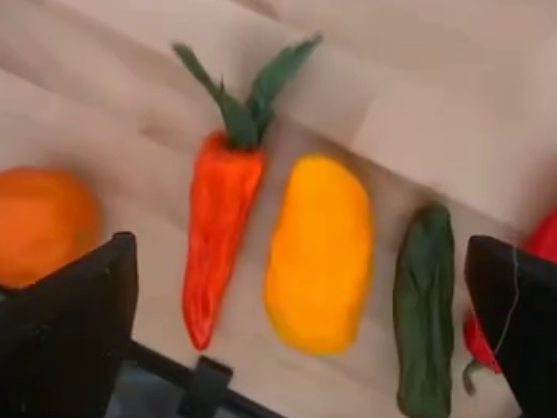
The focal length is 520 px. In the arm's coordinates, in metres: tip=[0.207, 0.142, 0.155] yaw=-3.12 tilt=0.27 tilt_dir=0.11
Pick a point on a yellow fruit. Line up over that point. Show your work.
Yellow fruit: at (316, 251)
Spot straight below the gripper: (374, 82)
Offset right in the image: about -0.017 m
Offset up in the image: about -0.072 m
Image right, in the arm's axes = (cos(yaw), sin(yaw)) = (cos(-3.12), sin(-3.12)) = (-1.000, -0.022)
Image up, in the arm's axes = (-sin(yaw), cos(yaw)) = (0.022, -1.000)
Move = offset right * image right + offset up * image up = -0.017 * (-1.000, -0.022) + (-0.072) * (0.022, -1.000) = (0.015, 0.072) m
New position = tip + move = (0.207, 0.142) + (0.015, 0.072) = (0.222, 0.214) m
Length of the move = sqrt(0.015^2 + 0.072^2) = 0.074 m
Lined up before moving (within 0.02 m)? 0.074 >= 0.02, so no
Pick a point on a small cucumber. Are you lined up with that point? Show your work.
Small cucumber: at (425, 307)
Spot straight below the gripper: (374, 82)
Offset right in the image: about 0.038 m
Offset up in the image: about -0.113 m
Image right, in the arm's axes = (cos(yaw), sin(yaw)) = (cos(-3.12), sin(-3.12)) = (-1.000, -0.022)
Image up, in the arm's axes = (-sin(yaw), cos(yaw)) = (0.022, -1.000)
Move = offset right * image right + offset up * image up = 0.038 * (-1.000, -0.022) + (-0.113) * (0.022, -1.000) = (-0.040, 0.112) m
New position = tip + move = (0.207, 0.142) + (-0.040, 0.112) = (0.167, 0.254) m
Length of the move = sqrt((-0.040)^2 + 0.112^2) = 0.119 m
Lined up (within 0.02 m)? 0.119 >= 0.02, so no
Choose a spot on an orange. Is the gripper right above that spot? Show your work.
Orange: at (29, 222)
Spot straight below the gripper: (374, 82)
Offset right in the image: about -0.168 m
Offset up in the image: about -0.072 m
Image right, in the arm's axes = (cos(yaw), sin(yaw)) = (cos(-3.12), sin(-3.12)) = (-1.000, -0.022)
Image up, in the arm's axes = (-sin(yaw), cos(yaw)) = (0.022, -1.000)
Move = offset right * image right + offset up * image up = -0.168 * (-1.000, -0.022) + (-0.072) * (0.022, -1.000) = (0.166, 0.076) m
New position = tip + move = (0.207, 0.142) + (0.166, 0.076) = (0.373, 0.218) m
Length of the move = sqrt(0.166^2 + 0.076^2) = 0.183 m
Lined up (within 0.02 m)? 0.183 >= 0.02, so no
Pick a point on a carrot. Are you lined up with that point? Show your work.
Carrot: at (219, 209)
Spot straight below the gripper: (374, 82)
Offset right in the image: about -0.070 m
Offset up in the image: about -0.063 m
Image right, in the arm's axes = (cos(yaw), sin(yaw)) = (cos(-3.12), sin(-3.12)) = (-1.000, -0.022)
Image up, in the arm's axes = (-sin(yaw), cos(yaw)) = (0.022, -1.000)
Move = offset right * image right + offset up * image up = -0.070 * (-1.000, -0.022) + (-0.063) * (0.022, -1.000) = (0.069, 0.065) m
New position = tip + move = (0.207, 0.142) + (0.069, 0.065) = (0.276, 0.207) m
Length of the move = sqrt(0.069^2 + 0.065^2) = 0.095 m
Lined up (within 0.02 m)? 0.095 >= 0.02, so no
